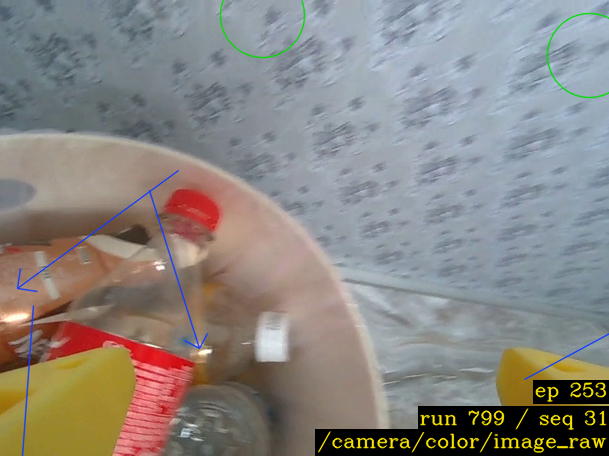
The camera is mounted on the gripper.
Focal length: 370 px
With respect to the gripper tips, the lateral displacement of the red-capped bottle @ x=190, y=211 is 0.066 metres to the left.
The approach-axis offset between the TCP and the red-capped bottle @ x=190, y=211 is 0.115 metres.
